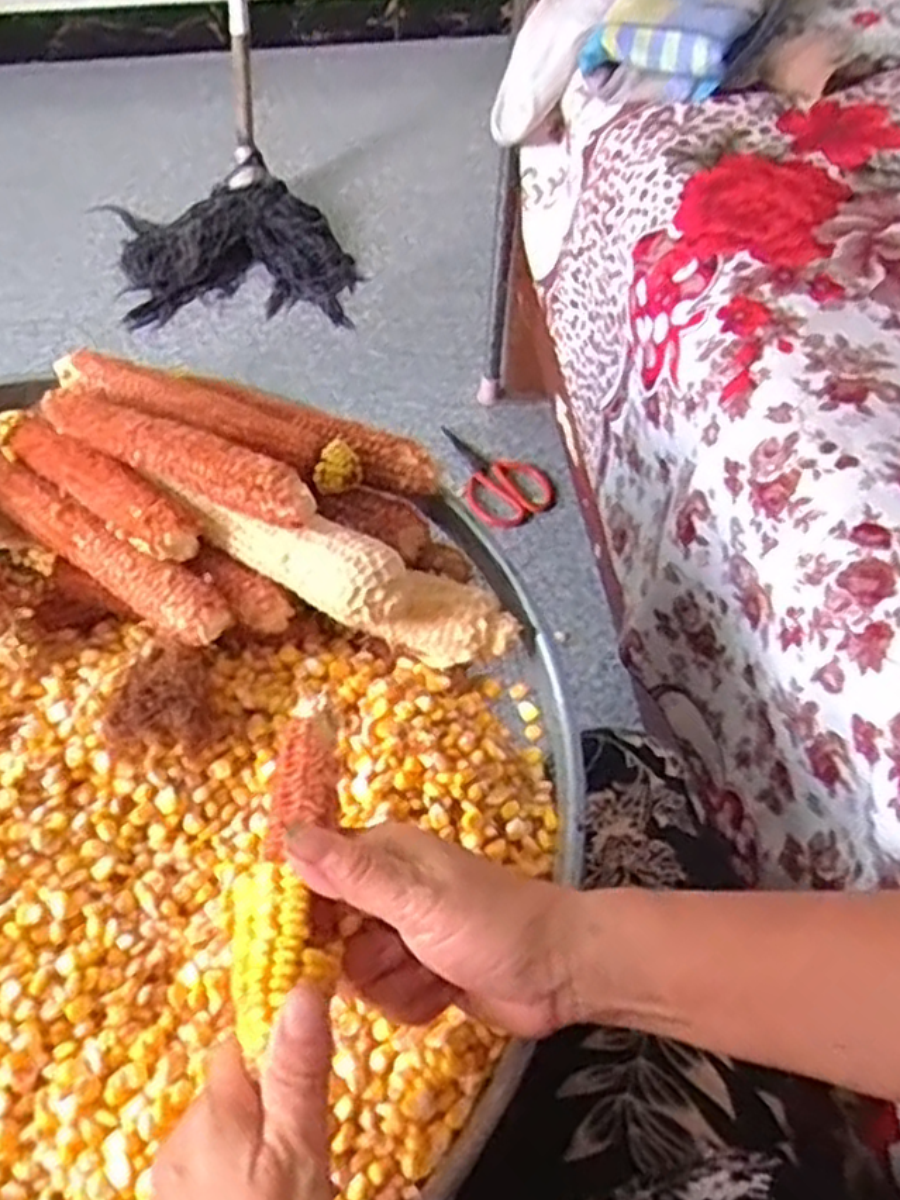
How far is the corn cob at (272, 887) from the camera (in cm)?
36.0
